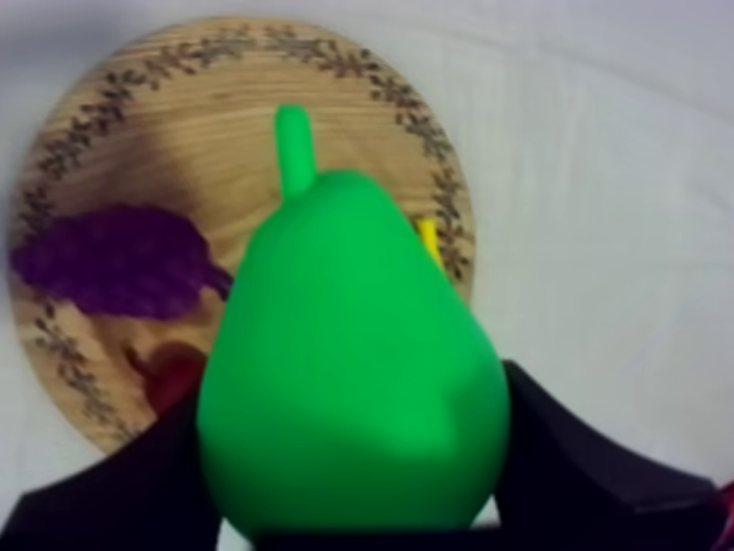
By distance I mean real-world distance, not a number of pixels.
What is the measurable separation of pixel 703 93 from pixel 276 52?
1.684ft

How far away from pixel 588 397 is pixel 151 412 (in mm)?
407

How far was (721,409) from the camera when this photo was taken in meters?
0.66

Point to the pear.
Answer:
(350, 367)

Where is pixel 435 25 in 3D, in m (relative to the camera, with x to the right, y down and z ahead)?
(0.055, -0.195, 0.411)

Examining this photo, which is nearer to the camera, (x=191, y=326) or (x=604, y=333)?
(x=191, y=326)

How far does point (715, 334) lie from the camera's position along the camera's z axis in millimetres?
618

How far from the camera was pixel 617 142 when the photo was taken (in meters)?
0.51

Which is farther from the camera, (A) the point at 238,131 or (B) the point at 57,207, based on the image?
(A) the point at 238,131

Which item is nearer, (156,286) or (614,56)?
(156,286)

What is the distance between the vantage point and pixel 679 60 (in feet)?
1.77

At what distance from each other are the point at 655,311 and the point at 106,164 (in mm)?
539

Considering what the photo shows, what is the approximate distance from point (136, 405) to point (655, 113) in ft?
1.82

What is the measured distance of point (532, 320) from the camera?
1.586ft

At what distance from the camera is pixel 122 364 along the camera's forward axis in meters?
0.35

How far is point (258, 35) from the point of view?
0.34 m

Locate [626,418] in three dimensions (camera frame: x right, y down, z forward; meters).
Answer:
(0.285, 0.156, 0.562)

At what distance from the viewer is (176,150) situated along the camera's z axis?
1.129 ft
